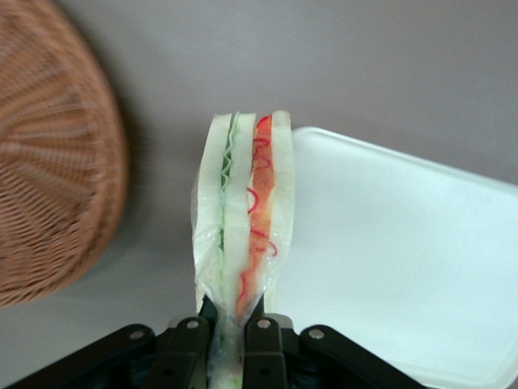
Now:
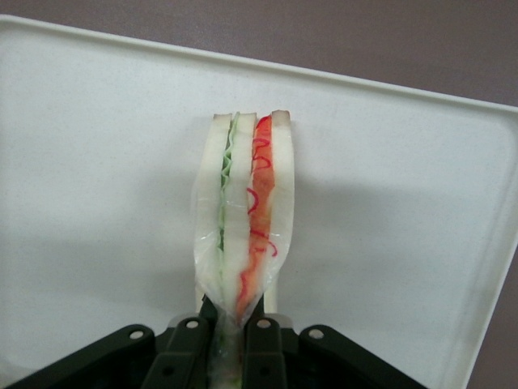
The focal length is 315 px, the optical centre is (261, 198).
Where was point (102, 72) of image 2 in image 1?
[355, 159]
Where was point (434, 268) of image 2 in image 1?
out of view
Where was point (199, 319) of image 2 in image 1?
on the gripper
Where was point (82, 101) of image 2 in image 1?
[337, 175]
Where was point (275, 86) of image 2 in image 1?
[459, 180]
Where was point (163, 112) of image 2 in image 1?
[385, 187]
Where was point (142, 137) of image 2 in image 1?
[368, 201]
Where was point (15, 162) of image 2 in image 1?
hidden
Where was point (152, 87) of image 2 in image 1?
[383, 172]
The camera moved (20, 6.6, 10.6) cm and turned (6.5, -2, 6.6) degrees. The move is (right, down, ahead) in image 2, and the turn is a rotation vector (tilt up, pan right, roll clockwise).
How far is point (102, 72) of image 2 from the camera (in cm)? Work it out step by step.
Match in image 1: (355, 159)
Lens distortion: small
With the camera's turn undone = (355, 159) rotated by (-6.5, 2, -6.6) degrees = (363, 183)
Shift in x = 363 - 102 = 261 px
Pixels from centre = 363 - 261 = 102 px
Depth = (focal length · move right - pixels from centre · move ahead) / shift = (315 · 20 - 102 · 10.6) / 261 = (6300 - 1081.2) / 261 = 5218.8 / 261 = 20.0 cm
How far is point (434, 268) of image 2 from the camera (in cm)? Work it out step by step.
Match in image 1: out of view, so can't triangulate
Estimated depth ≈ 23.7 cm
